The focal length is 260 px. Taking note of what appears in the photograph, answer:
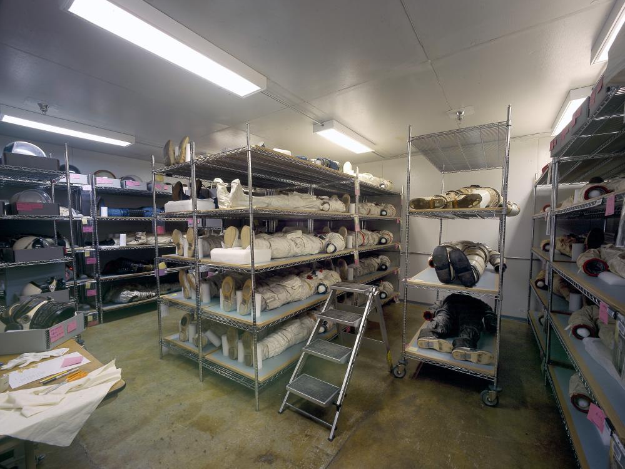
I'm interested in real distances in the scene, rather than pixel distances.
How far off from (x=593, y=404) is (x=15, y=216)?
17.7 feet

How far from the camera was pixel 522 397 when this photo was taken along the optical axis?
2.39 metres

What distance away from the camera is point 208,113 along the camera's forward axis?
3.13 meters

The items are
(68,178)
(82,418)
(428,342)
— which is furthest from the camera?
(68,178)

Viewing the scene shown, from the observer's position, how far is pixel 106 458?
1.79 m

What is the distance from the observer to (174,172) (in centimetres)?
292

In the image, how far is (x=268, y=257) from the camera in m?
2.41

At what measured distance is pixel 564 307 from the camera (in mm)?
2748

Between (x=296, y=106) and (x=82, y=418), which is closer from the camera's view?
(x=82, y=418)

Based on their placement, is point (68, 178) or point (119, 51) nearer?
point (119, 51)

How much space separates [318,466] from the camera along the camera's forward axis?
1705 millimetres

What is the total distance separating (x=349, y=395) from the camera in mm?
2428

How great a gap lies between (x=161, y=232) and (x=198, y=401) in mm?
2572

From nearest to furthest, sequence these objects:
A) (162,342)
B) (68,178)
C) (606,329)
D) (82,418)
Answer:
(82,418), (606,329), (162,342), (68,178)

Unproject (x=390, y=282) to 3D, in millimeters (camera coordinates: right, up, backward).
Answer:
(1538, -948, -5210)

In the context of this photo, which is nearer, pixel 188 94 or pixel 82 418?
pixel 82 418

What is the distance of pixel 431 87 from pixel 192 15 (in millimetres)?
2104

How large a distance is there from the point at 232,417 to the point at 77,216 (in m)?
3.96

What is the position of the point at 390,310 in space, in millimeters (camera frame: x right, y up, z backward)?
(1416, -1371, -4796)

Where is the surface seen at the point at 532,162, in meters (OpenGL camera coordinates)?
(3.34, 1.09, -4.03)

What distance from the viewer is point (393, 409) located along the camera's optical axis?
7.35 ft

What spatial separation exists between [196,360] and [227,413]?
0.79m

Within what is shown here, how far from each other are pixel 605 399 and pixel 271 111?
3.43m
